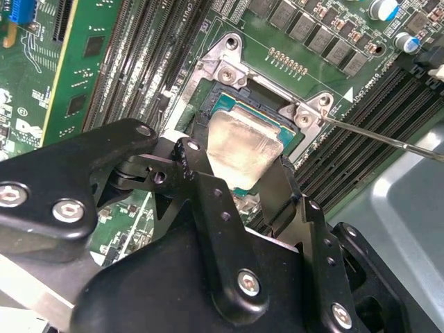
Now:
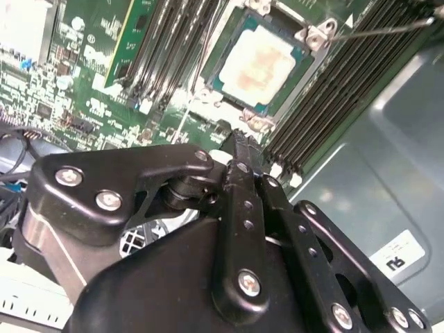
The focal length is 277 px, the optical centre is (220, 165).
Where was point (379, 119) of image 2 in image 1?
[383, 208]
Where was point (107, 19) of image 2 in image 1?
[39, 90]
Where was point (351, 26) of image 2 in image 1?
[351, 100]
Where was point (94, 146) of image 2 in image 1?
hidden
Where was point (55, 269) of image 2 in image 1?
on the gripper
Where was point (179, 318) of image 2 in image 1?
on the gripper
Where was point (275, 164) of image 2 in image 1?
hidden
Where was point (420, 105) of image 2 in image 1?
[436, 206]
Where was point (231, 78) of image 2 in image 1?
hidden
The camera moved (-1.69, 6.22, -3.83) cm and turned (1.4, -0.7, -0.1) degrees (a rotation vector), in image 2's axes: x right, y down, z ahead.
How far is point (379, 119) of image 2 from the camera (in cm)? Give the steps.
Match in image 1: (383, 208)
Lens distortion: small
Without the rotation = (383, 208) rotated by (-1.4, 0.7, 0.1) degrees = (388, 216)
Disparity in y = 216 - 119 = 97 px
Pixels from centre = 216 - 165 = 51 px
Depth = (focal length * move down - pixels from centre * move ahead) / disparity = (277 * 6.22 - 51 * (-3.83)) / 97 = (1722.94 - (-195.33)) / 97 = 1918.27 / 97 = 19.8 cm
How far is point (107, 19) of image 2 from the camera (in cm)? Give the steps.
Match in image 1: (39, 90)
Lens distortion: small
Without the rotation = (39, 90) rotated by (-1.4, 0.7, 0.1) degrees = (45, 97)
Disparity in y = 97 - 19 = 78 px
Pixels from centre = 97 - 165 = -68 px
Depth = (focal length * move down - pixels from centre * move ahead) / disparity = (277 * 6.22 - (-68) * (-3.83)) / 78 = (1722.94 - 260.44) / 78 = 1462.5 / 78 = 18.8 cm
